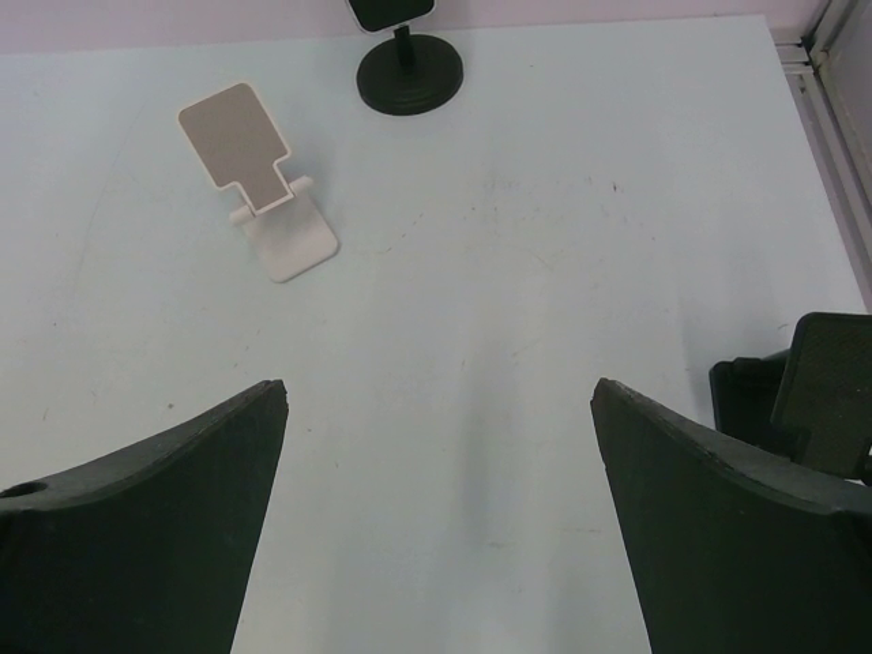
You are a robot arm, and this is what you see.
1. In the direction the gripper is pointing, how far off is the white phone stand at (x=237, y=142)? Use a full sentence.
The approach depth from the fingertips to the white phone stand is about 0.282 metres.
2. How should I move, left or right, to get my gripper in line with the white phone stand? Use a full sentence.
Horizontally, the white phone stand is offset from the gripper to the left.
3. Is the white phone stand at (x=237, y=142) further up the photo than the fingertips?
Yes.
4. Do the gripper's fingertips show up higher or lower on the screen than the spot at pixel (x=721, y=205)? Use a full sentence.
In the image, the gripper's fingertips appear lower than the spot at pixel (x=721, y=205).
